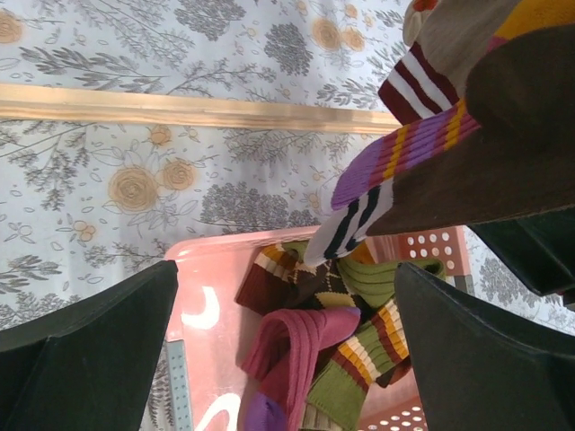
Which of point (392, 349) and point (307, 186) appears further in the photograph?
point (307, 186)

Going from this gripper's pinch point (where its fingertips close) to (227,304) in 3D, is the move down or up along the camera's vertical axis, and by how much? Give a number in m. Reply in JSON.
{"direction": "down", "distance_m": 0.061}

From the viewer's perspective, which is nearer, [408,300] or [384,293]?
[408,300]

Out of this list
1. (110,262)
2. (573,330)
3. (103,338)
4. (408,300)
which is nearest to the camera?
(103,338)

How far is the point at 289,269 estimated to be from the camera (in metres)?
0.358

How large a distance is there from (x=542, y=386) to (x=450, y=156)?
148mm

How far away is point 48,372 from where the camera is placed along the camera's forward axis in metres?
0.071

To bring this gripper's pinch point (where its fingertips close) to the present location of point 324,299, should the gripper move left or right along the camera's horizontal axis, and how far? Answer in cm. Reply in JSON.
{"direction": "right", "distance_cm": 3.4}

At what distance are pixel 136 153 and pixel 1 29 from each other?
136 millimetres

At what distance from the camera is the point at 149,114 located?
32.6 cm

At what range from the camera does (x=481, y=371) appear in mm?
82

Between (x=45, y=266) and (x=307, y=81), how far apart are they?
1.027 feet

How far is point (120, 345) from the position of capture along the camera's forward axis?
0.100 metres

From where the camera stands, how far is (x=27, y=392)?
0.065 meters

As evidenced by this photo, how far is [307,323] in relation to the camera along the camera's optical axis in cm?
30.0

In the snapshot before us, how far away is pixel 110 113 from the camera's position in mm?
317

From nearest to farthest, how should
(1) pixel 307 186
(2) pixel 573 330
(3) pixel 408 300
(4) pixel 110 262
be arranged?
(3) pixel 408 300
(4) pixel 110 262
(1) pixel 307 186
(2) pixel 573 330

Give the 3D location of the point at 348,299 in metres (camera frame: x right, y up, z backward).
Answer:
(0.057, -0.079, -0.359)

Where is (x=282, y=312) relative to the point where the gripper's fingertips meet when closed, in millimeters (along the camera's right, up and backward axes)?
(-4, -58, -164)

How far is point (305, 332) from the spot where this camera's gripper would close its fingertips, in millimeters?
164

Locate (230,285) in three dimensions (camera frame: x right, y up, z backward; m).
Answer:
(-0.052, -0.065, -0.354)

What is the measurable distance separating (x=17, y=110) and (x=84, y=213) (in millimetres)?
88

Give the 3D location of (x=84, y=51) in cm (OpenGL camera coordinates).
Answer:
(-17.4, 14.0, -33.0)

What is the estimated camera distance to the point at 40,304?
0.948 feet

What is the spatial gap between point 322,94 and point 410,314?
352 millimetres

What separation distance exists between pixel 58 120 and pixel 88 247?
10.4 centimetres

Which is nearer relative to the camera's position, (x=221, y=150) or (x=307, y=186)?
(x=221, y=150)
